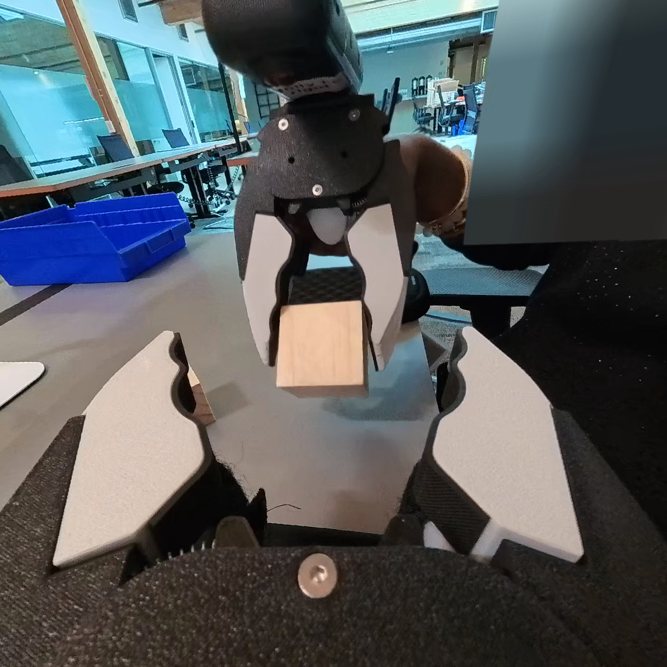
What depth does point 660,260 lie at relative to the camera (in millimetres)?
214

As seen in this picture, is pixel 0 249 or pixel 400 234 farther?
pixel 0 249

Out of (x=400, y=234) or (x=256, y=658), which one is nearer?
(x=256, y=658)

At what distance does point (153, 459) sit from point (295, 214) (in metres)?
0.160

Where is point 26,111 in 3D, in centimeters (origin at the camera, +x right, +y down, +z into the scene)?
(-395.6, -283.2, 419.1)

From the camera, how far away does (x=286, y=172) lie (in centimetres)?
19.1

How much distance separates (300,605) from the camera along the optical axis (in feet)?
0.148

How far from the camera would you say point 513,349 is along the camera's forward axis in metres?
0.291

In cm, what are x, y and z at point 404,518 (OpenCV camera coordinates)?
(1.3, 3.4, 6.0)

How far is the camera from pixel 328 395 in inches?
8.13

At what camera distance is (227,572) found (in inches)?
1.90

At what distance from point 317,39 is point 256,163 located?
94mm

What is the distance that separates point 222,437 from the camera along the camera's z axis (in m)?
0.235

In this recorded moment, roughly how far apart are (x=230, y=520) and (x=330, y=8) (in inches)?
5.99

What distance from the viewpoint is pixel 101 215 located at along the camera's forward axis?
27.43 inches

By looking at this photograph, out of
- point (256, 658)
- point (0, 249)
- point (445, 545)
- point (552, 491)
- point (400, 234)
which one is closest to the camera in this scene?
point (256, 658)

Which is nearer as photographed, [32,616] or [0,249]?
[32,616]

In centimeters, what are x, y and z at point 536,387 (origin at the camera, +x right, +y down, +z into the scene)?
(5.5, 1.5, 9.3)

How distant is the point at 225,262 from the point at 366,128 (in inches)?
17.22

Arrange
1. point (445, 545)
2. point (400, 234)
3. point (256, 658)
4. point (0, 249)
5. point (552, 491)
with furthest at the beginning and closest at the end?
1. point (0, 249)
2. point (400, 234)
3. point (445, 545)
4. point (552, 491)
5. point (256, 658)

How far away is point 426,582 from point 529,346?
0.277 meters

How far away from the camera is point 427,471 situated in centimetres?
7.2

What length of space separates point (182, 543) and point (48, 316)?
549 millimetres
